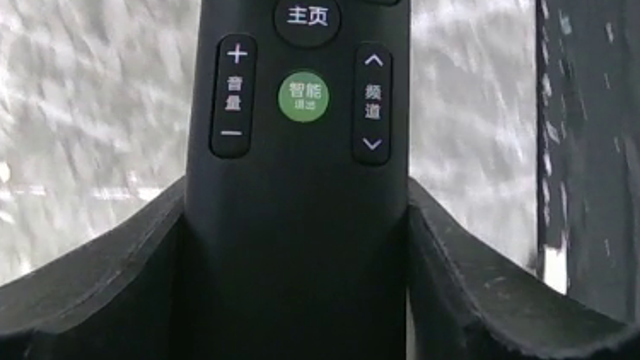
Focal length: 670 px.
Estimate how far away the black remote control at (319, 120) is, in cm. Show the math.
True size ~ 3.8 cm
Edge pixels: (191, 119), (406, 122)
Size in pixels = sqrt((406 - 191)**2 + (122 - 119)**2) = 215 px
Depth = focal length * true size / size in pixels = 670 * 3.8 / 215 = 11.8 cm
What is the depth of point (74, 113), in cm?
31.8
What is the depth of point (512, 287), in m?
0.087
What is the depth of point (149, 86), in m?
0.321
